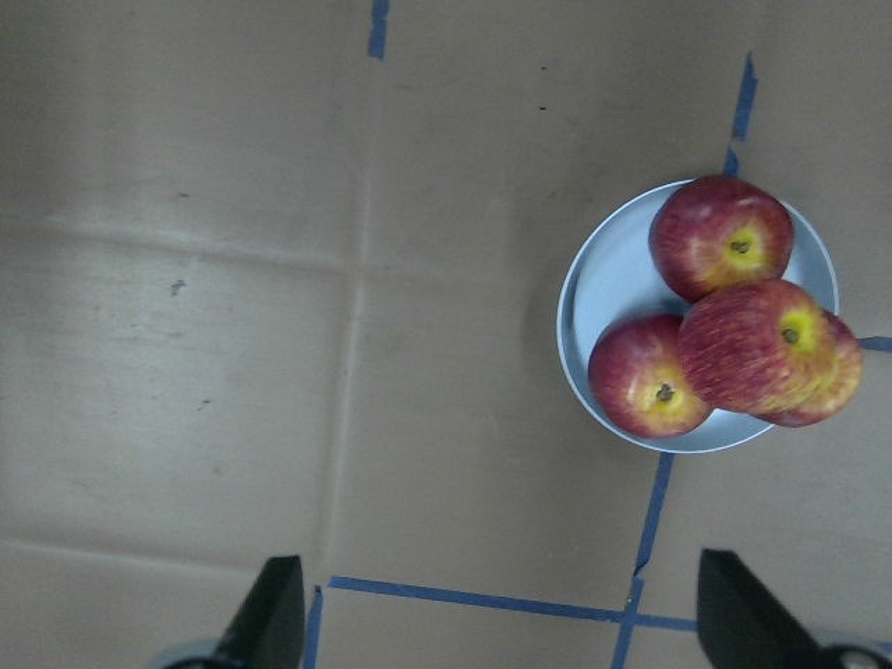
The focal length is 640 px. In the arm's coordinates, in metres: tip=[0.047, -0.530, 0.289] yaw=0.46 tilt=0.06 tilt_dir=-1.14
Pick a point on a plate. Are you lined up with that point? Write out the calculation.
Plate: at (615, 282)
Spot straight below the gripper: (468, 353)
Offset right in the picture ≈ 0.098 m
Offset up in the picture ≈ 0.049 m
Picture right, in the arm's axes = (cos(yaw), sin(yaw)) = (cos(0.46), sin(0.46)) = (0.896, 0.444)
Picture up, in the arm's axes = (-sin(yaw), cos(yaw)) = (-0.444, 0.896)
Move = offset right * picture right + offset up * picture up = 0.098 * (0.896, 0.444) + 0.049 * (-0.444, 0.896) = (0.066, 0.087) m
New position = tip + move = (0.047, -0.530) + (0.066, 0.087) = (0.113, -0.443) m
Distance to move = sqrt(0.066^2 + 0.087^2) = 0.109 m
Lined up (within 0.02 m)? 0.109 >= 0.02, so no
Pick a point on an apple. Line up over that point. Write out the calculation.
Apple: at (719, 233)
Spot straight below the gripper: (468, 353)
Offset right in the picture ≈ 0.138 m
Offset up in the picture ≈ 0.080 m
Picture right, in the arm's axes = (cos(yaw), sin(yaw)) = (cos(0.46), sin(0.46)) = (0.896, 0.444)
Picture up, in the arm's axes = (-sin(yaw), cos(yaw)) = (-0.444, 0.896)
Move = offset right * picture right + offset up * picture up = 0.138 * (0.896, 0.444) + 0.080 * (-0.444, 0.896) = (0.088, 0.133) m
New position = tip + move = (0.047, -0.530) + (0.088, 0.133) = (0.135, -0.397) m
Distance to move = sqrt(0.088^2 + 0.133^2) = 0.159 m
Lined up before the move (within 0.02 m)? 0.159 >= 0.02, so no
